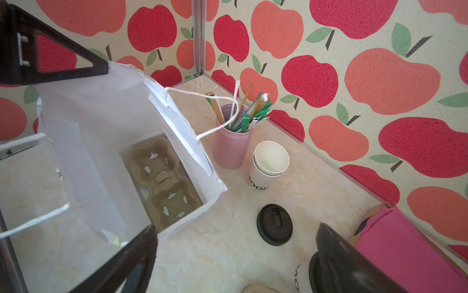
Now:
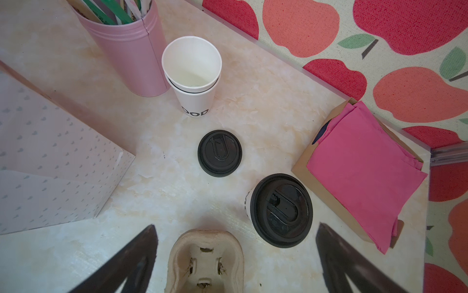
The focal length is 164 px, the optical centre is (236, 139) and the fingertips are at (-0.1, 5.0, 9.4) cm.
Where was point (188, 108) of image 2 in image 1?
[256, 183]
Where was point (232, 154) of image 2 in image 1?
[286, 228]
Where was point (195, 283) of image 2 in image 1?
out of view
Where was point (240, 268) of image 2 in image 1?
out of view
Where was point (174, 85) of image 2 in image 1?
[258, 167]
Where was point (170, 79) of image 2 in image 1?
[257, 163]
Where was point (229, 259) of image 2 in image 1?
out of view
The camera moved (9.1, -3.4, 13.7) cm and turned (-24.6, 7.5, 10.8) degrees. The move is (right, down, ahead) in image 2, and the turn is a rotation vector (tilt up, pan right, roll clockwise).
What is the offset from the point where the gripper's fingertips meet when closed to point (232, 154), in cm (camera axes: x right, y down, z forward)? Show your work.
In image 1: (286, 228)
Lens distortion: small
With the camera's turn undone = (286, 228) rotated by (24.6, -7.5, -10.8) degrees = (266, 142)
Disparity in x = 266 − 232 = 34 px
Pixels from centre = 266 − 236 = 30 px
Depth = (focal length × move right − pixels from centre × move ahead) / disparity = (164 × 9.1 − 30 × 13.7) / 34 = (1492.4 − 411) / 34 = 1081.4 / 34 = 31.8 cm
Right of the camera = (x − centre x) × depth / focal length = (232 − 236) × 31.8 / 164 = -0.8 cm
Down from the camera = (y − centre y) × depth / focal length = (154 − 139) × 31.8 / 164 = 2.9 cm
Offset = (right, down, depth) − fingertips = (-0.8, 2.9, 31.8) − (-0.1, 5.0, 9.4) = (-0.7, -2.1, 22.4) cm
If I closed now, would that point be between the fingertips? no
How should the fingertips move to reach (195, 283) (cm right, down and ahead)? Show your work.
In image 1: out of view, so can't triangulate
Depth by eye ≈ 25.2 cm
Right of the camera ≈ -6.4 cm
Down from the camera ≈ 20.8 cm
Offset = (right, down, depth) − fingertips = (-6.4, 20.8, 25.2) − (-0.1, 5.0, 9.4) = (-6.3, 15.8, 15.8) cm
If I closed now, would that point be between the fingertips? no
